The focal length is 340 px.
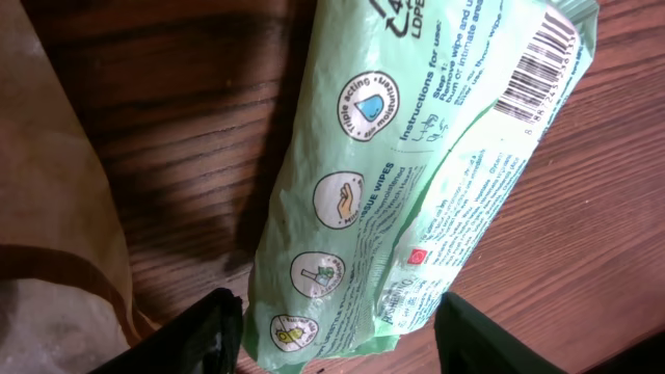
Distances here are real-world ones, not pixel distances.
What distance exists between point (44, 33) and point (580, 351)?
37.9 cm

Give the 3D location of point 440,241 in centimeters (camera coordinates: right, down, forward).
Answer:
(3.0, 1.5, 9.5)

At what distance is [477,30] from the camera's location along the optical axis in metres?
0.07

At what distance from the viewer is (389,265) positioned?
0.09 meters

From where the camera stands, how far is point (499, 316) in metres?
0.19

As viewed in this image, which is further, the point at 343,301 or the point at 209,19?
the point at 343,301

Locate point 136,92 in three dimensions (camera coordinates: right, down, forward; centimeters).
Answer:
(-4.3, -2.1, 7.3)

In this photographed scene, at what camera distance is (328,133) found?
2.59 inches

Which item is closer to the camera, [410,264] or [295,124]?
[295,124]

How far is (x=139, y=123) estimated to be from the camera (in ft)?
0.25

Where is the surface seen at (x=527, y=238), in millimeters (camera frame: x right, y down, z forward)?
(91, 24, 158)

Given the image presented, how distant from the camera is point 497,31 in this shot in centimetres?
6.7

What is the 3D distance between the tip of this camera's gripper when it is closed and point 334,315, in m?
0.005

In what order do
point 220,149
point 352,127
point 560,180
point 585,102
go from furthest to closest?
point 560,180 > point 585,102 > point 220,149 > point 352,127

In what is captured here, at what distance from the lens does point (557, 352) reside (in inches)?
10.29

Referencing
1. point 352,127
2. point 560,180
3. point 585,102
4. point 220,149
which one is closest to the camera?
point 352,127

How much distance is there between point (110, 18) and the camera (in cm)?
6.4

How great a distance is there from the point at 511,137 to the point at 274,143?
6.1cm

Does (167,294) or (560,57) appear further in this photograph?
(167,294)

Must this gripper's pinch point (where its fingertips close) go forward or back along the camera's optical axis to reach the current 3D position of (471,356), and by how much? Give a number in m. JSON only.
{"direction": "back", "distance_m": 0.023}

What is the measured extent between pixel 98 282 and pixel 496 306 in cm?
18.5

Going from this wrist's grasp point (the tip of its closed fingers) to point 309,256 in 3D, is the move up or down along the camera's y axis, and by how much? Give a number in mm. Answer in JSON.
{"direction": "up", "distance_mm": 18}

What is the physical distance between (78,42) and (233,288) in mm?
79

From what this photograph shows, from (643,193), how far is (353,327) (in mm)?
177

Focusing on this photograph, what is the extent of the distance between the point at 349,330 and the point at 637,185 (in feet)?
0.55

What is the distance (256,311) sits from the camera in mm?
89

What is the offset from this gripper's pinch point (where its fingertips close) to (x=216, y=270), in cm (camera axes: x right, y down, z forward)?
(-3.6, -0.8, 1.0)
